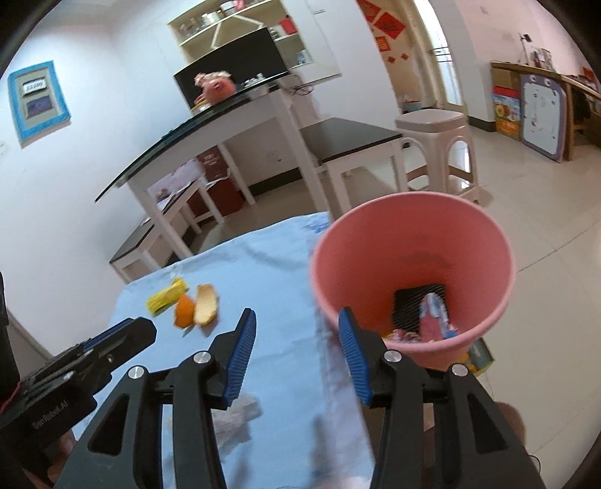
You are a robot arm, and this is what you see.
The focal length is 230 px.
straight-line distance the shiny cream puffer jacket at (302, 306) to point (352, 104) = Not in the image.
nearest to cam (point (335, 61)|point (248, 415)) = Point (248, 415).
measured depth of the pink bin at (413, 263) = 33.7 cm.
